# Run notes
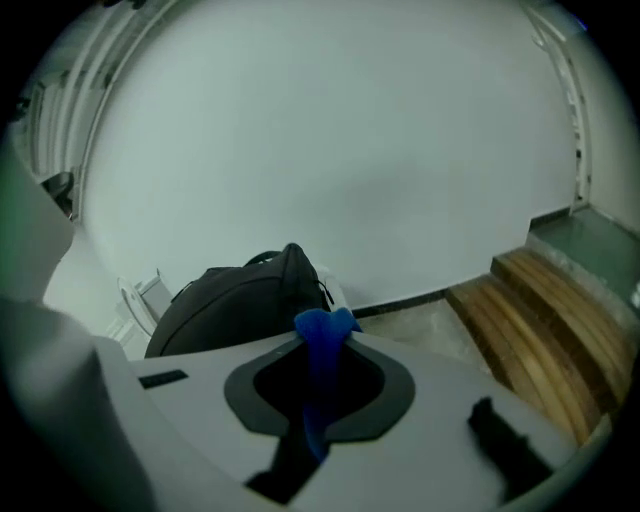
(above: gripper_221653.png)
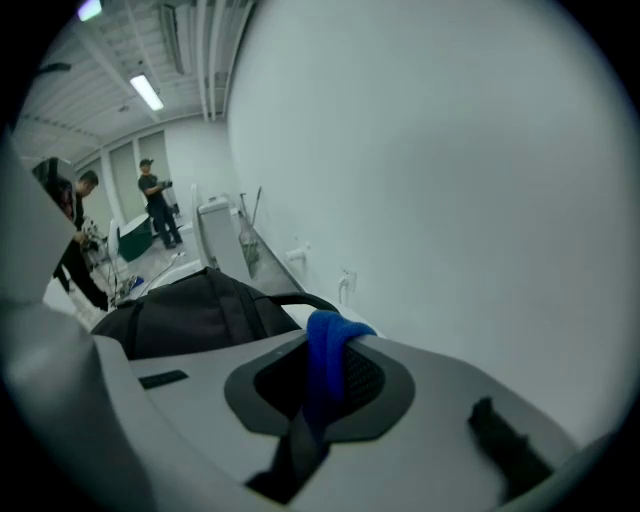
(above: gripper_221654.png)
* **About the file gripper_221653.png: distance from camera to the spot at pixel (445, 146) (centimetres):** 44
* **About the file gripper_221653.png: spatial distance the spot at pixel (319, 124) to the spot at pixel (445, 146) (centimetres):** 52
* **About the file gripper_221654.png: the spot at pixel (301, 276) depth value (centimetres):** 99
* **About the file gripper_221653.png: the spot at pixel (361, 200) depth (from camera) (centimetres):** 58
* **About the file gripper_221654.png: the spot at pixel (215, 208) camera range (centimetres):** 54
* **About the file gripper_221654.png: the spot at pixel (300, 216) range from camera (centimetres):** 70
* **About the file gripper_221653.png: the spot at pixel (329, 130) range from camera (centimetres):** 47
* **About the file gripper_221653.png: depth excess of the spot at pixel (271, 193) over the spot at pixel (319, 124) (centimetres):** 14
